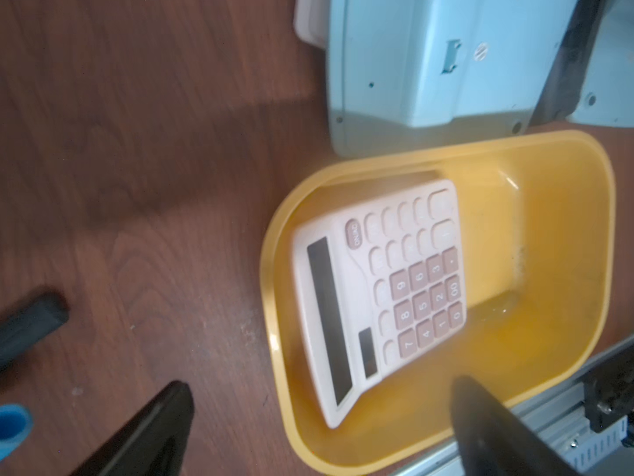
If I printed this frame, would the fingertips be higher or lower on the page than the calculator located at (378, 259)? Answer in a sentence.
In the frame, the fingertips appear lower than the calculator located at (378, 259).
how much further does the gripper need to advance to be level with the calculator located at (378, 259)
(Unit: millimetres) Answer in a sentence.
The approach-axis offset between the TCP and the calculator located at (378, 259) is 91 millimetres.
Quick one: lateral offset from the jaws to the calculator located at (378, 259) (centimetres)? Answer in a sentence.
In the left-right direction, the calculator located at (378, 259) is displaced from the claw by 3.4 centimetres to the right.
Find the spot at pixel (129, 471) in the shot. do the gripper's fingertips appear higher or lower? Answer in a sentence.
The gripper's fingertips are higher in the shot.
